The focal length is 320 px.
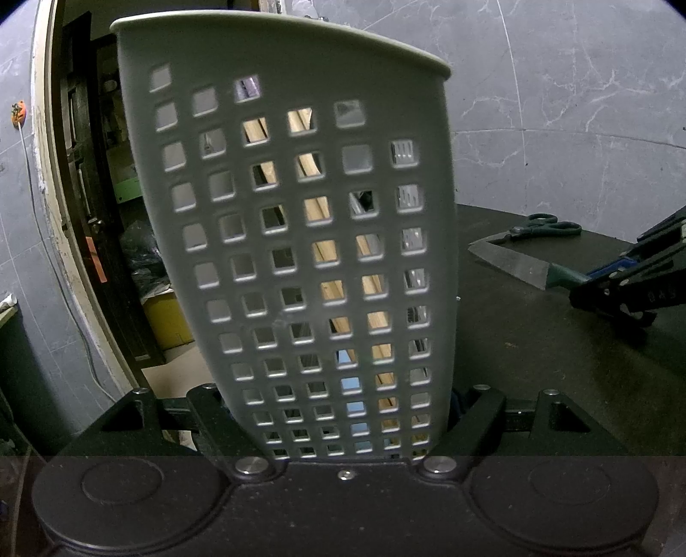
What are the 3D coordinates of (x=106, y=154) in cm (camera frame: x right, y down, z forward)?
(-142.7, -84.3, 139.1)

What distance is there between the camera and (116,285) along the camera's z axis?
1345 mm

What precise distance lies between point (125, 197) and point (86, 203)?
43.3cm

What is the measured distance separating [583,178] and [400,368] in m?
0.464

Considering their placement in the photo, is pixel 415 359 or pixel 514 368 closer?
pixel 415 359

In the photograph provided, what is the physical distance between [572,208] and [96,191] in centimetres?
179.5

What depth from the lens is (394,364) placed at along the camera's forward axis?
8.0cm

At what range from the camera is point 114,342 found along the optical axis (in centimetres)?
78.4

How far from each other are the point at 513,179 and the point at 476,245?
0.219 meters

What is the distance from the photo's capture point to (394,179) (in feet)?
0.204

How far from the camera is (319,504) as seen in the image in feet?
0.160

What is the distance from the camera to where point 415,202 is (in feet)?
0.213

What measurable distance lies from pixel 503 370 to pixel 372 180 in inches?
6.16

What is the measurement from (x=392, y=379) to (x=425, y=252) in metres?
0.034

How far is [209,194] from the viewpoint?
0.061m

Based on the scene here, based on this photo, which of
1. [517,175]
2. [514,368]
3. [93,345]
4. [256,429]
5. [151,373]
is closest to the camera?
[256,429]

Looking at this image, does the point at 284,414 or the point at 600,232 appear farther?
the point at 600,232

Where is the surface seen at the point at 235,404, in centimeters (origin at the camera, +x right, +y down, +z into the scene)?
(-3.0, 3.0, 8.2)

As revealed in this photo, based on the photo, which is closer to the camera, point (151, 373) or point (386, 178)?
point (386, 178)

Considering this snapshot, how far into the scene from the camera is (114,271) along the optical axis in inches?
52.22

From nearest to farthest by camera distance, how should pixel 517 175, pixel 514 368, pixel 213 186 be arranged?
pixel 213 186 < pixel 514 368 < pixel 517 175

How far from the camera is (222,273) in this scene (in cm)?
6.8

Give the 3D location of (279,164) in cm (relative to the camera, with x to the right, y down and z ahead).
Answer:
(-1.3, -2.6, 6.1)
